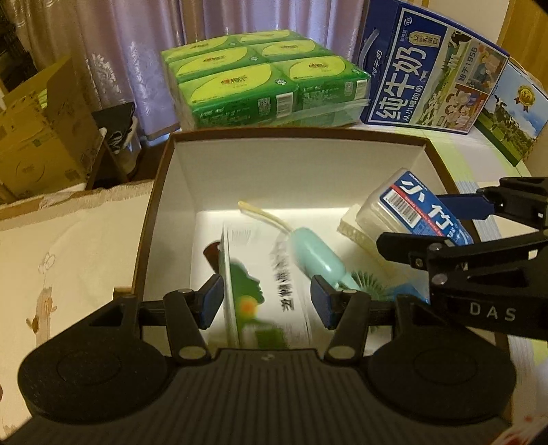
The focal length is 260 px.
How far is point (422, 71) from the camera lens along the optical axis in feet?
0.973

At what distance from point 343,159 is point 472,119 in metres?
0.415

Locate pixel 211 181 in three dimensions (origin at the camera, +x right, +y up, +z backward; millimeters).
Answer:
(-56, 34, -245)

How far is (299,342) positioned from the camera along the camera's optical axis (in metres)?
0.214

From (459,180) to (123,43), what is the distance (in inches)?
57.02

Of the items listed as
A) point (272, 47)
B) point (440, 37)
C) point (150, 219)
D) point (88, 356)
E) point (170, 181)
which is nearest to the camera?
point (88, 356)

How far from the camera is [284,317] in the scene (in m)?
0.228

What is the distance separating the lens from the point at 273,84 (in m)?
0.278

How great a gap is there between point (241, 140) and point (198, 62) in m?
0.205

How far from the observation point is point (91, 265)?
1.737 feet

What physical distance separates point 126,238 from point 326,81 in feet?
1.866

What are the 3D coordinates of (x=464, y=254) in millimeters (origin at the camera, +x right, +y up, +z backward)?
(86, -17, -86)

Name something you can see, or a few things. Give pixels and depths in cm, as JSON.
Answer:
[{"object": "blue milk carton", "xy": [432, 68], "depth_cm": 29.0}, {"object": "green tissue pack", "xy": [264, 79], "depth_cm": 28.3}, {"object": "green-and-white spray carton", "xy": [264, 284], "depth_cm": 24.7}, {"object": "mint hand fan", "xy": [322, 260], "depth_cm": 23.5}]

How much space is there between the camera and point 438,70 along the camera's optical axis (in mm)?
291

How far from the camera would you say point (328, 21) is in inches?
38.61

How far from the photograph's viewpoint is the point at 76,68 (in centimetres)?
90.4

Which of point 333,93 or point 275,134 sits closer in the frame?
point 275,134

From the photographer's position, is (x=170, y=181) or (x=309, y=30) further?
(x=309, y=30)
